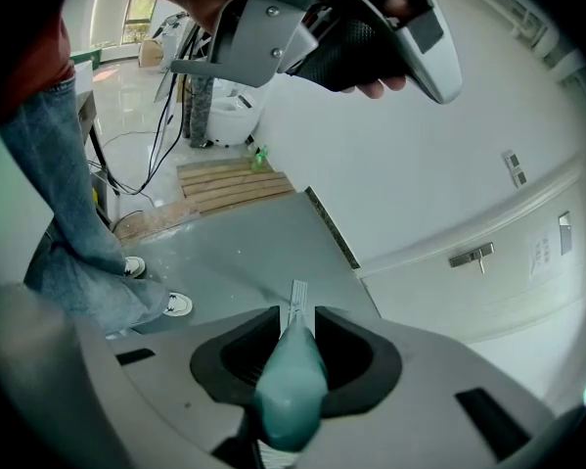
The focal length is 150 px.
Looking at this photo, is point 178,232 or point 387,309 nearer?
point 178,232

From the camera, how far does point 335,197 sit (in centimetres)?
141.3

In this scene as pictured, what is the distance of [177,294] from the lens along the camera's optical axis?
0.697 meters

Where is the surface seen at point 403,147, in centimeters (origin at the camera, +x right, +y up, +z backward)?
(81.6, 64.0, -83.9)

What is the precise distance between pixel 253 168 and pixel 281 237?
3.179 feet

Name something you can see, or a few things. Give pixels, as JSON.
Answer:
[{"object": "teal grip", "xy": [291, 372]}]

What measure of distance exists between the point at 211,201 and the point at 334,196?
1150mm

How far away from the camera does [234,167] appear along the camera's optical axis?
1.551 m

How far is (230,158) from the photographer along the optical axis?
1679 millimetres

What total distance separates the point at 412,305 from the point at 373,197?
3.792ft

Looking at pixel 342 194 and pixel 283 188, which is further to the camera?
pixel 283 188

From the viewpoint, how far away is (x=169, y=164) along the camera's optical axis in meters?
1.282

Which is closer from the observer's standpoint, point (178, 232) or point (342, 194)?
point (178, 232)

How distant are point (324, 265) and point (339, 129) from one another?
124.9 cm

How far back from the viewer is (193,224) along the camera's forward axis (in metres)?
0.922

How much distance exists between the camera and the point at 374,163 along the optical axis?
1.042 metres

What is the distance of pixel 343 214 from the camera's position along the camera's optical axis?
1.416 metres

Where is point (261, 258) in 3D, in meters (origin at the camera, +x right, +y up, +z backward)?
(-0.231, -0.181, -1.069)
